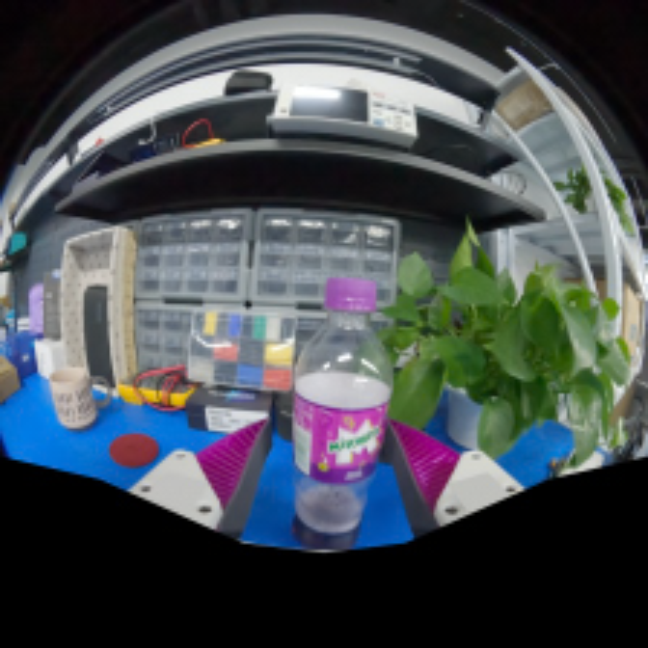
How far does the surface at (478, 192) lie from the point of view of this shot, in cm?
34.8 centimeters
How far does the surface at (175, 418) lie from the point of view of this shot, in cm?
36.5 centimeters
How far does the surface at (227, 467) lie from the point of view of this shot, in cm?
9.4 centimeters
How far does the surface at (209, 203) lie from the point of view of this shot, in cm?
56.3 centimeters
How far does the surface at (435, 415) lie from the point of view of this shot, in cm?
45.5 centimeters
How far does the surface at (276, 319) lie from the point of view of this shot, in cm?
42.4 centimeters
